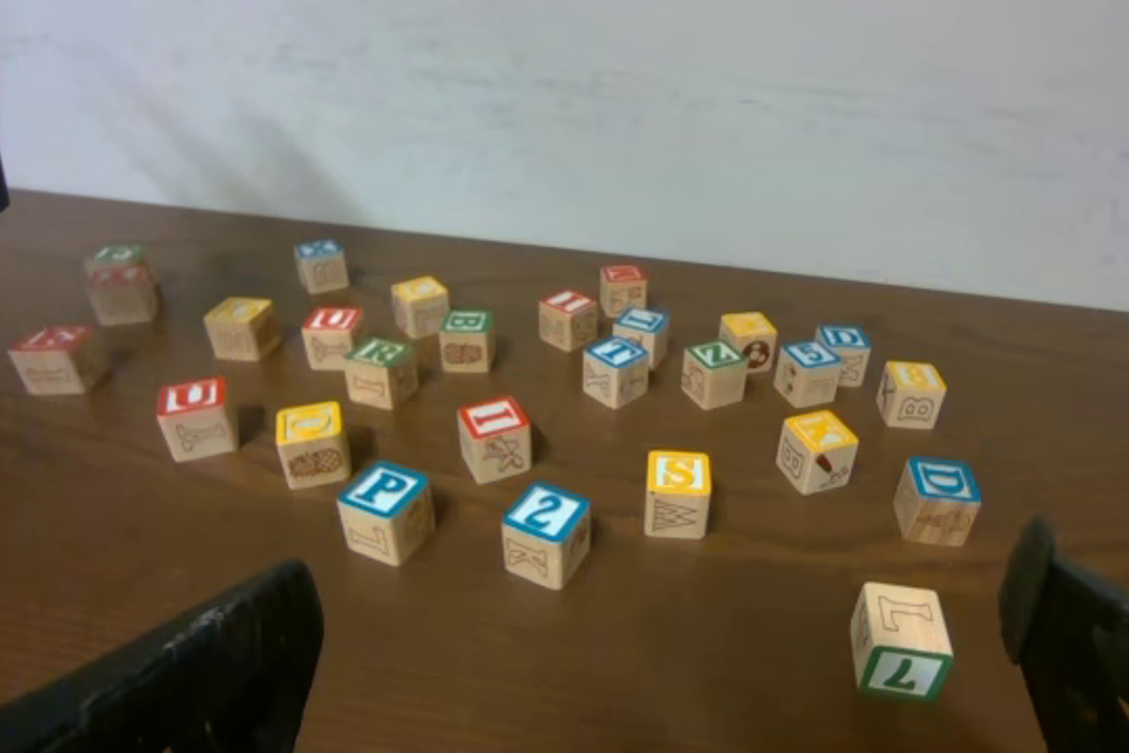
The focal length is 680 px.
**Jaw opening for the cube at (548, 521)?**
3.9 centimeters

**At what distance from the camera does the yellow block at (308, 421) appear?**
34.0 centimeters

